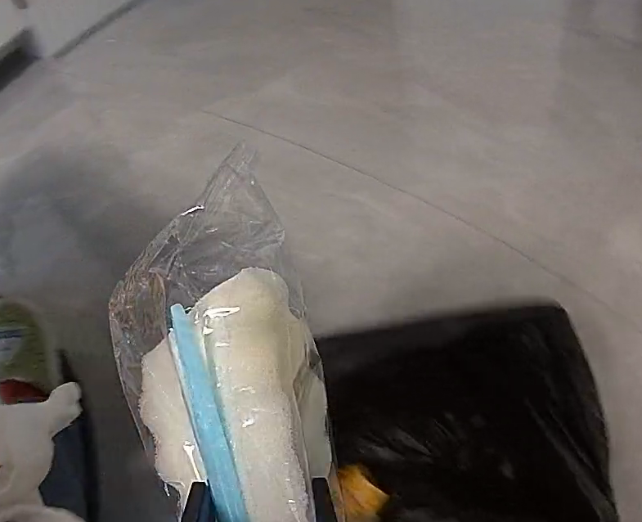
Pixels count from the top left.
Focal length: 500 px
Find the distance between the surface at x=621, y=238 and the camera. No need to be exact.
Around 63 cm.

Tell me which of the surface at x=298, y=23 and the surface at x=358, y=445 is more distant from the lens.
I'd go with the surface at x=298, y=23.

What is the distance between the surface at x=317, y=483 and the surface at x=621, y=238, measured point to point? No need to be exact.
Around 69 cm.

